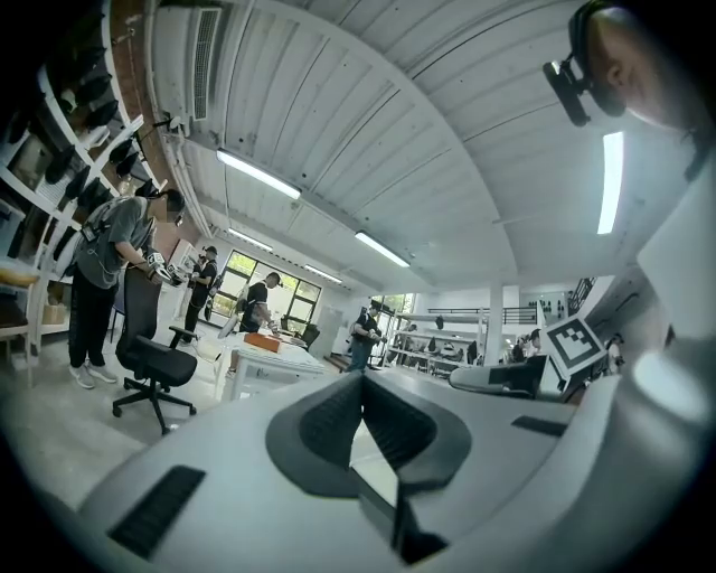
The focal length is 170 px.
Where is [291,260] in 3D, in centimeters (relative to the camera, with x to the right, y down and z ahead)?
(-195.3, -78.6, 478.8)

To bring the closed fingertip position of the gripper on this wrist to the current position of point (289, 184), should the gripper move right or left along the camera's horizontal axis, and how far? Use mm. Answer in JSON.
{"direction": "left", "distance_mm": 845}

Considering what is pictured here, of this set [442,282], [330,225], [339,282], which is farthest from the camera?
[339,282]

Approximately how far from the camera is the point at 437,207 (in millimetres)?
2005

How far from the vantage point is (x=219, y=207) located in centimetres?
294.1

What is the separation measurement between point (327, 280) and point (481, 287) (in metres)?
4.227

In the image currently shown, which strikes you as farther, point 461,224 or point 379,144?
point 461,224

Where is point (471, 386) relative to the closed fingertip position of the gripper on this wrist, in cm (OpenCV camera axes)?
(12.9, 6.7, 5.1)

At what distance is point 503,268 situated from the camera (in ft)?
8.717

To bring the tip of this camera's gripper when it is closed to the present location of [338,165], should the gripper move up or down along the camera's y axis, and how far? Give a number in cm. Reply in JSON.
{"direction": "up", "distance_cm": 154.9}

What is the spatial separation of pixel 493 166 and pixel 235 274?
601.9cm

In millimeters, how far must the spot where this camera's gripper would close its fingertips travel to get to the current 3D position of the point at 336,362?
5425

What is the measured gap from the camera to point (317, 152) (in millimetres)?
1671

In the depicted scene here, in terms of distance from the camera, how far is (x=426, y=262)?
337.9 centimetres

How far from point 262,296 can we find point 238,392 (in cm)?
158.4

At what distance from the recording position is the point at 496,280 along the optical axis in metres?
2.770

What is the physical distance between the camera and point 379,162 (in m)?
1.653

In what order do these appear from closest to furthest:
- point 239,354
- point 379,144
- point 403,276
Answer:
point 239,354 < point 379,144 < point 403,276

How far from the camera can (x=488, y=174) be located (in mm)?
1310

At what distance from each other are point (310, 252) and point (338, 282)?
142.6 centimetres

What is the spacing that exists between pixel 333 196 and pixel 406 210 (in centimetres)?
109.6

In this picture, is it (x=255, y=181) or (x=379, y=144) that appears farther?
(x=255, y=181)

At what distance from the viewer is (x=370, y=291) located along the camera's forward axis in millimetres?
5276

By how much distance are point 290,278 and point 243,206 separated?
2331mm

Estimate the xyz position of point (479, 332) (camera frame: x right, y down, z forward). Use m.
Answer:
(1.973, 0.751, 2.313)

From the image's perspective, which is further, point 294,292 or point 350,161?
point 294,292

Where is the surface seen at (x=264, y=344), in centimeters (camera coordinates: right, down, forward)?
(-68.6, 42.9, 112.2)
